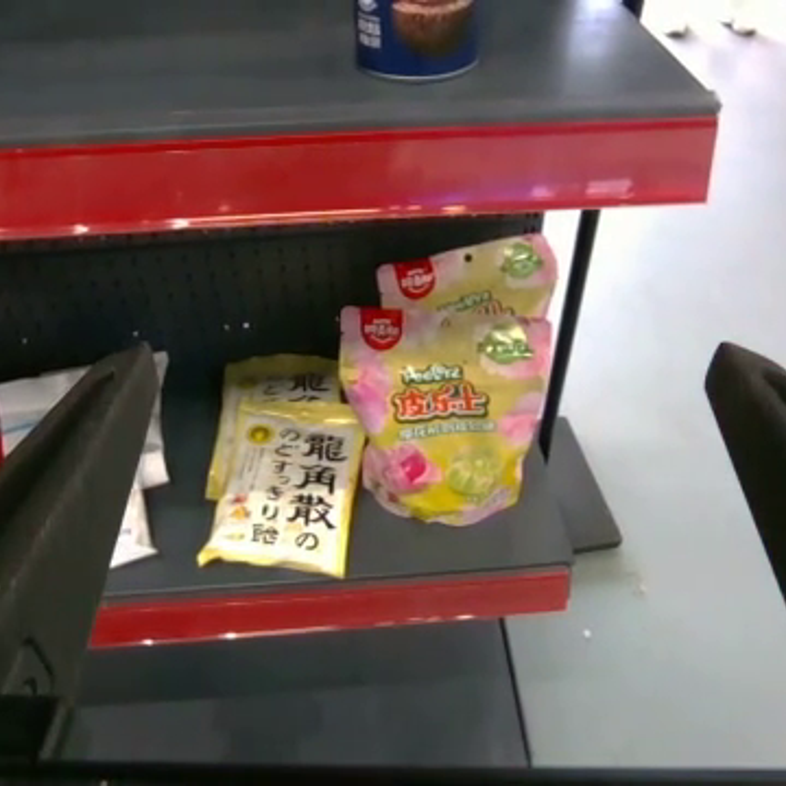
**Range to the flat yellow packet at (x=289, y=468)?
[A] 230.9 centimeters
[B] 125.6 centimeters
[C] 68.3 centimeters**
C

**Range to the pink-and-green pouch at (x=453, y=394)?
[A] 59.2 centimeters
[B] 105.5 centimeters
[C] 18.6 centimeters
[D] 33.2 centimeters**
A

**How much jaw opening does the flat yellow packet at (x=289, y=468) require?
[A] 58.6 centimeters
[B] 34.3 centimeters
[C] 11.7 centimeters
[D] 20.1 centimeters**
C

